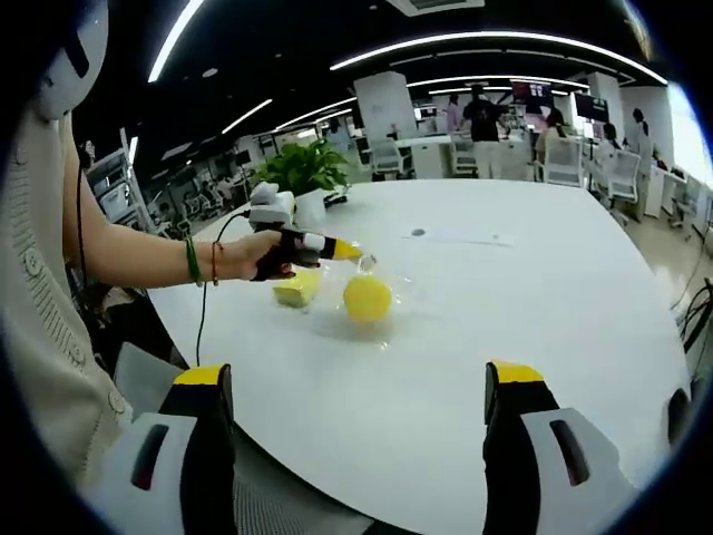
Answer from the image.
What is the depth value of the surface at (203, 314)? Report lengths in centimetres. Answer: 51.6
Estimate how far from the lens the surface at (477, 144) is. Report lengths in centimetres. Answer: 226.8
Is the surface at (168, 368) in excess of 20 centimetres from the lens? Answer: Yes.
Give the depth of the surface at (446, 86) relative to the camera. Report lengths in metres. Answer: 4.158
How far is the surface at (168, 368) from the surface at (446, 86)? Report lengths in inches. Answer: 250.4
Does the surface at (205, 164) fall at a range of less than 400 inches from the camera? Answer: Yes.
